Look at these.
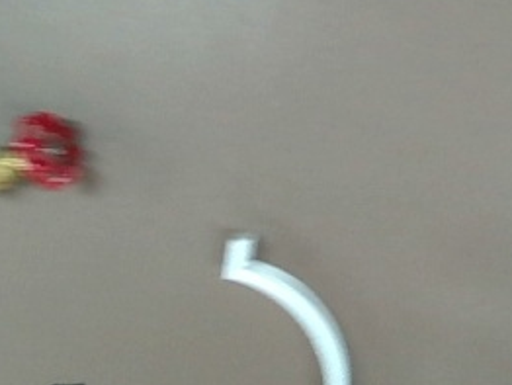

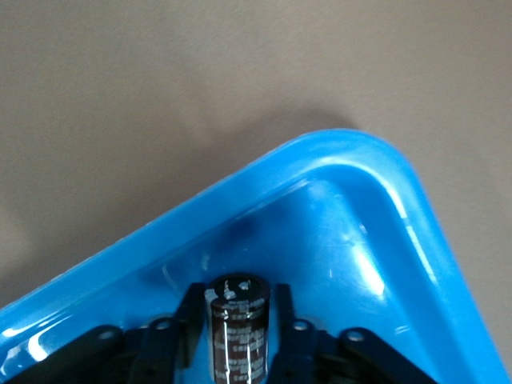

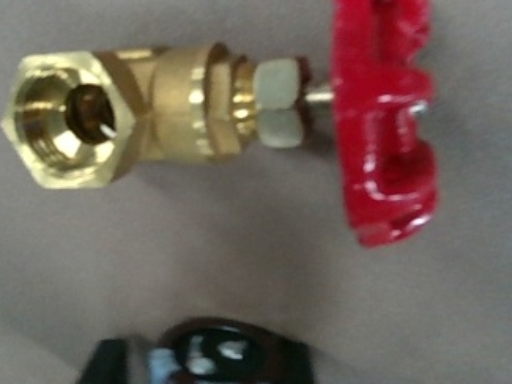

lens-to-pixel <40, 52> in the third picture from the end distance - 52.6 cm.
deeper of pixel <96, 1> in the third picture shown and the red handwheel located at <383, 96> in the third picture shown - Pixel <96, 1> in the third picture shown.
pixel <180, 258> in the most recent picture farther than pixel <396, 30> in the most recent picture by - 5.6 cm.
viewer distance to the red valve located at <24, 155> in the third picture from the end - 48.9 cm.
